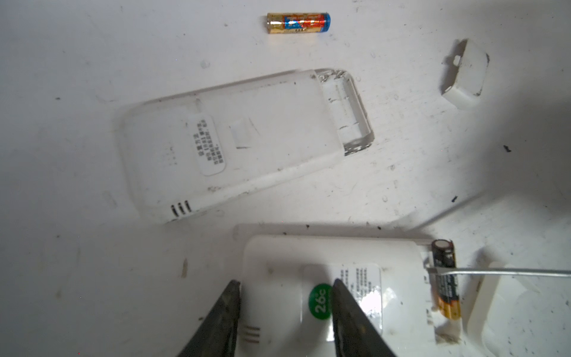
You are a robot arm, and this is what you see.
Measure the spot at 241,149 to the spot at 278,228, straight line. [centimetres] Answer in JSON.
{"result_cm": 4.6}

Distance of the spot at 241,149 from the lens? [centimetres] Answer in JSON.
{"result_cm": 10.0}

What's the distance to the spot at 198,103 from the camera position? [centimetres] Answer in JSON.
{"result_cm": 9.9}

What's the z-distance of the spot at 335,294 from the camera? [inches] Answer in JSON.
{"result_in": 3.4}

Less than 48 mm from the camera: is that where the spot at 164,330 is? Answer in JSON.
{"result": false}

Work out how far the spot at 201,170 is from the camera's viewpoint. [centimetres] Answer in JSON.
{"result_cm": 9.4}

